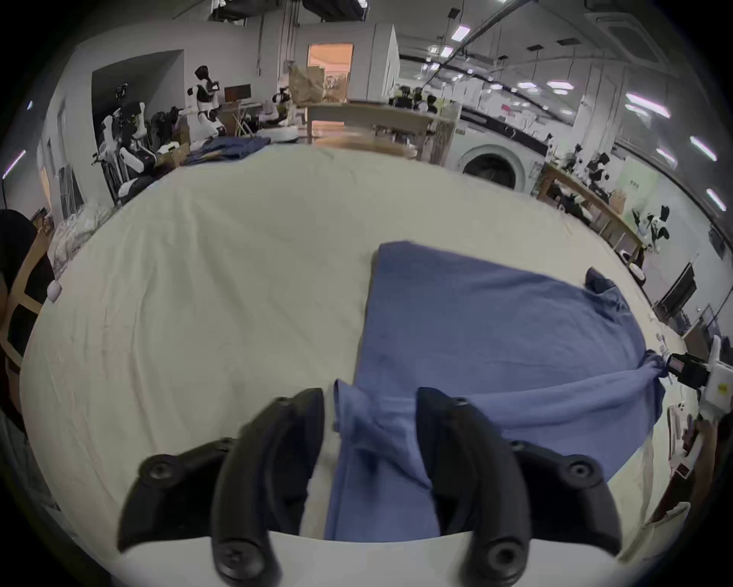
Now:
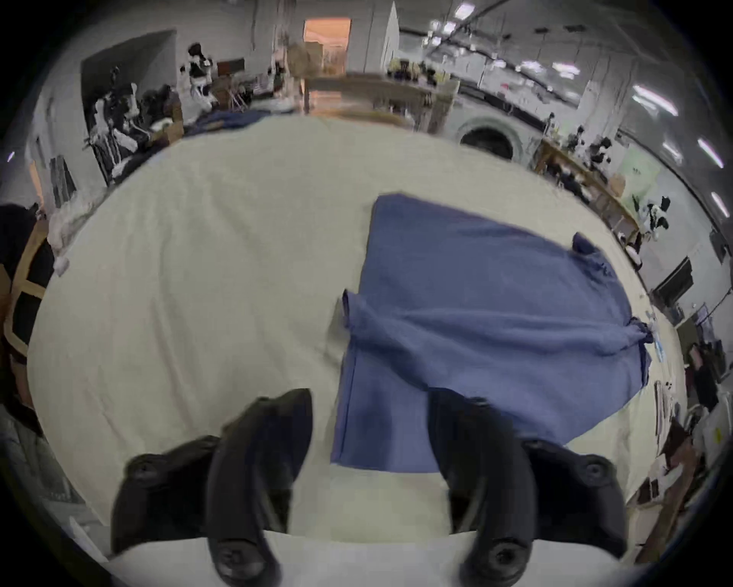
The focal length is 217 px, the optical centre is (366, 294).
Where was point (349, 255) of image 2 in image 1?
[346, 321]
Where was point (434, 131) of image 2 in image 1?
[436, 161]
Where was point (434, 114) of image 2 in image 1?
[436, 142]
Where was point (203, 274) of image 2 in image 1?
[188, 334]
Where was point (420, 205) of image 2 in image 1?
[426, 255]
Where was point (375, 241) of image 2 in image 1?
[375, 303]
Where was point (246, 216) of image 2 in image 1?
[236, 266]
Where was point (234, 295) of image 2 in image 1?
[219, 363]
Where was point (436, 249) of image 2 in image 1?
[444, 310]
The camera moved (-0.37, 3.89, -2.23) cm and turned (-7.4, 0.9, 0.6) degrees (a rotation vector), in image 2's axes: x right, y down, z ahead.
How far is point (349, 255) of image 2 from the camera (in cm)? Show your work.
Same point in image 1: (346, 321)
Lens distortion: small
Without the rotation = (346, 321) rotated by (7.4, -0.9, -0.6) degrees = (343, 293)
Disparity in y = 293 − 255 = 38 px
Pixels from centre = 293 − 294 = -1 px
Depth = (focal length × move down − pixels from centre × move ahead) ÷ disparity = (217 × 3.89 − (-1) × (-2.23)) ÷ 38 = (844.13 − 2.23) ÷ 38 = 841.9 ÷ 38 = 22.2 cm
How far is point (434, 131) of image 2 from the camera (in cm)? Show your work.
Same point in image 1: (436, 161)
Lens distortion: too large to triangulate
Estimated depth ≈ 102.6 cm
